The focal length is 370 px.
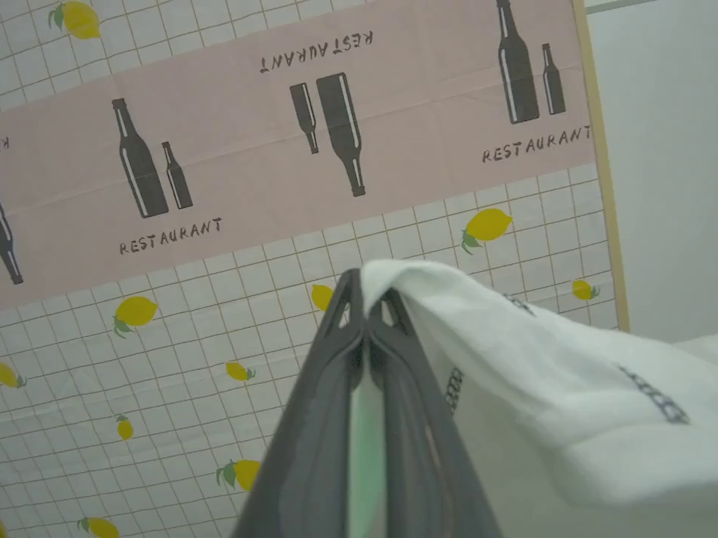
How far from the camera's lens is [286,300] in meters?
0.612

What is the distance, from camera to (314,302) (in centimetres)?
61.4

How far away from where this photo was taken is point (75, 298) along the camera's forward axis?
1.990 ft

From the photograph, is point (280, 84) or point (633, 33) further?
point (633, 33)

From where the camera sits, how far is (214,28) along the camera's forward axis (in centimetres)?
52.2

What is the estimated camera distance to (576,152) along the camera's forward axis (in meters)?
0.570

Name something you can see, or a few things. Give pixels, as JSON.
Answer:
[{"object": "garment", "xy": [587, 388]}]

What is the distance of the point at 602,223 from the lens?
593 mm

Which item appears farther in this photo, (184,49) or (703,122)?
(703,122)

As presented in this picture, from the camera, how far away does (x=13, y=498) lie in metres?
0.694

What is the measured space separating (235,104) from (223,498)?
70.4 centimetres

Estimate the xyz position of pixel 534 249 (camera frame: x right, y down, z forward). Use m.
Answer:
(0.286, -0.033, 0.599)

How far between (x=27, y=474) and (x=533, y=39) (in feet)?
3.898

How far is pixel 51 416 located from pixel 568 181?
0.992 m

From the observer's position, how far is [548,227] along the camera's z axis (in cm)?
59.2

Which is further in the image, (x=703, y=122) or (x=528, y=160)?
(x=703, y=122)

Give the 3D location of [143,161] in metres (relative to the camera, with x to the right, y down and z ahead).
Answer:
(-0.339, -0.169, 0.560)

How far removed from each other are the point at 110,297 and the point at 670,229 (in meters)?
1.101
